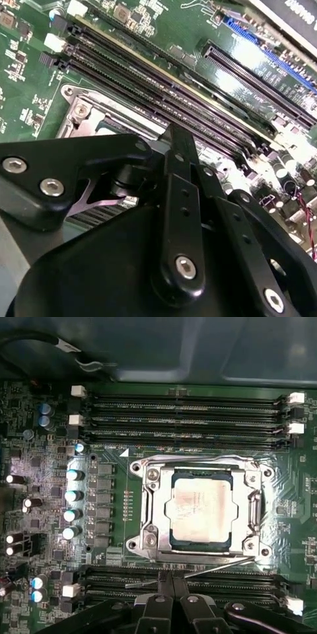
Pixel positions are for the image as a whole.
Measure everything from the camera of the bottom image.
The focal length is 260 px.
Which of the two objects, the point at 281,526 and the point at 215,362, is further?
the point at 281,526

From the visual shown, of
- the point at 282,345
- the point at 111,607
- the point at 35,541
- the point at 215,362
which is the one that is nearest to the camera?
the point at 111,607

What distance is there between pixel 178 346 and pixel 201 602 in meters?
0.135

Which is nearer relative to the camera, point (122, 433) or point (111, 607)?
point (111, 607)

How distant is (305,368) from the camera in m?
0.168

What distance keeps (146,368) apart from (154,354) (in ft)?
0.070

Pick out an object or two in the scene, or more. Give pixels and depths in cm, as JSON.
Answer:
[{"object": "thin lever", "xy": [221, 567], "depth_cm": 18.5}, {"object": "motherboard", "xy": [315, 514], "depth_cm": 18.9}, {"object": "cpu", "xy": [201, 509], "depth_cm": 18.2}, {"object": "capacitors", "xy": [73, 496], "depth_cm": 18.4}]

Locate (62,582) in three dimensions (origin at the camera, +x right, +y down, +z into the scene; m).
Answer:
(-0.065, 0.073, 0.174)

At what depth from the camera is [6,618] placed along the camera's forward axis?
0.189 metres

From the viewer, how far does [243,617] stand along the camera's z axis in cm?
9.9

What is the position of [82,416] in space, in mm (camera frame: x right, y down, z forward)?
(-52, -40, 179)

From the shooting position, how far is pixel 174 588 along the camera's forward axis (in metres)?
0.130

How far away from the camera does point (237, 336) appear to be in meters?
0.138

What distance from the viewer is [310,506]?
18.9 cm

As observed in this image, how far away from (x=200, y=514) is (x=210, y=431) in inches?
2.38

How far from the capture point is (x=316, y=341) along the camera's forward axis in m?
0.139

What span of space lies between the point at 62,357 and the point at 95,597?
6.48 inches

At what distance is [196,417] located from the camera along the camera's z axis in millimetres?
191
